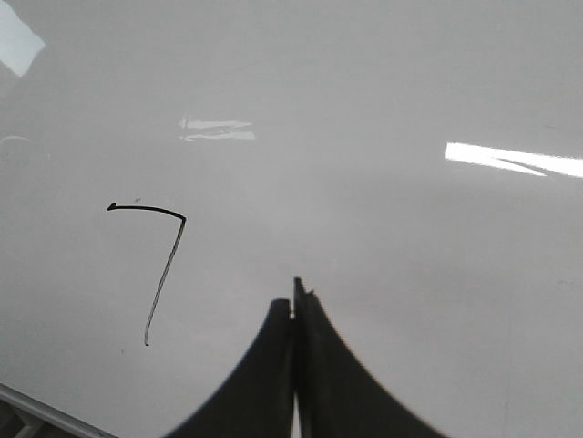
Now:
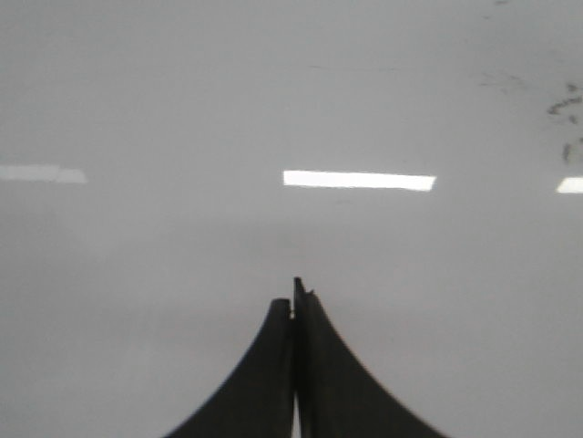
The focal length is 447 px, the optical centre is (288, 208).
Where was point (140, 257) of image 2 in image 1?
[340, 295]
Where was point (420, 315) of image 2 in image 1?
out of view
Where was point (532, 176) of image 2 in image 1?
out of view
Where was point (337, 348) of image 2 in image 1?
on the gripper
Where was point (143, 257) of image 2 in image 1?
[342, 295]
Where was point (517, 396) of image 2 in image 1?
out of view
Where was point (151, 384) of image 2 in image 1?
hidden
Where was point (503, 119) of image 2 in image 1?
out of view
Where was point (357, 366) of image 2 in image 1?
on the gripper
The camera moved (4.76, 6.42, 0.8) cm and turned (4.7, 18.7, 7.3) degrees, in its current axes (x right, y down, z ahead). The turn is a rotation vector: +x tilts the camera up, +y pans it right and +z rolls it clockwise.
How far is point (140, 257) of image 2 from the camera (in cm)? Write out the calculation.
Same point in image 1: (340, 295)
Lens distortion: small
With the camera's turn undone = (340, 295) rotated by (-4.7, -18.7, -7.3) degrees = (206, 337)
Parallax in y = 337 - 257 = 80 px
Pixels from centre = 337 - 208 = 129 px
Depth = (focal length × move down - pixels from centre × move ahead) / parallax = (447 × 6.42 - 129 × 0.8) / 80 = (2869.74 - 103.2) / 80 = 2766.54 / 80 = 34.6 cm
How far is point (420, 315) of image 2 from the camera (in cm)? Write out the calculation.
Same point in image 1: out of view, so can't triangulate
Depth by eye ≈ 33.0 cm
